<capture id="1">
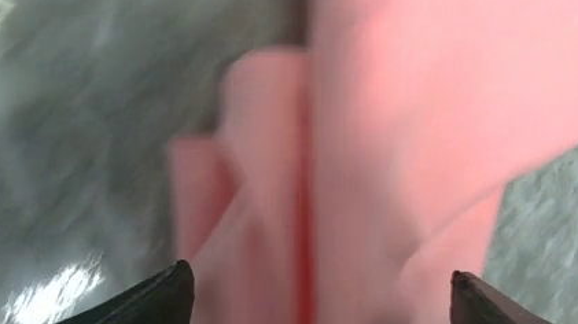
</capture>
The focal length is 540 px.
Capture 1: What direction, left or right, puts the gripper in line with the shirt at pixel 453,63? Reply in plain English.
Easy: right.

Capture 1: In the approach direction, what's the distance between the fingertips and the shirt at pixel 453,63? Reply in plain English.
6.5 centimeters more.

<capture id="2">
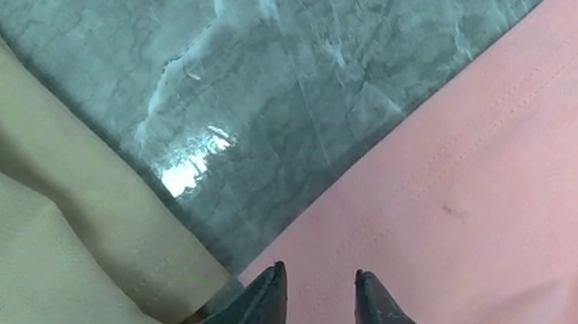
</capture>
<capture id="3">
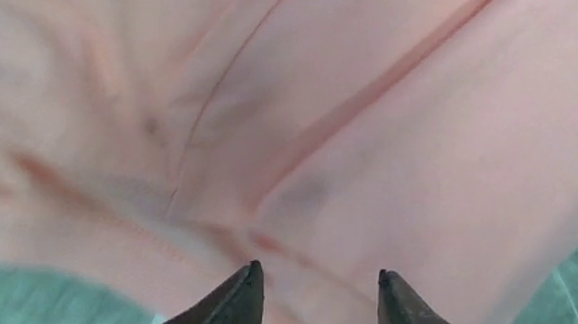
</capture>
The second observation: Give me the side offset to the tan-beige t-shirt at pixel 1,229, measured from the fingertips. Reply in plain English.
Just about 9.7 centimeters left.

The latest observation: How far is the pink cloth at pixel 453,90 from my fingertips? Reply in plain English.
Close to 10.3 centimeters.

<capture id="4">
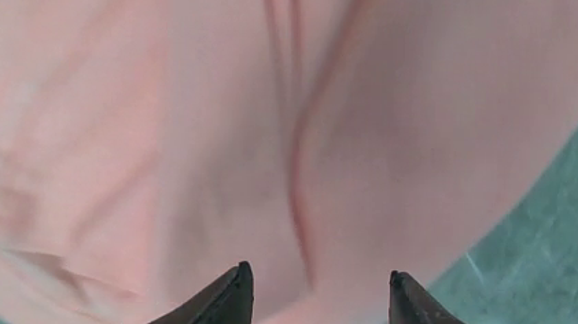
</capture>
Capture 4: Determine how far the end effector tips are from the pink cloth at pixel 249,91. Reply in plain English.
It's 7.7 centimeters.

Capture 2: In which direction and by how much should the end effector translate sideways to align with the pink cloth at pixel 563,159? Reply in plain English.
Around 9.3 centimeters right.

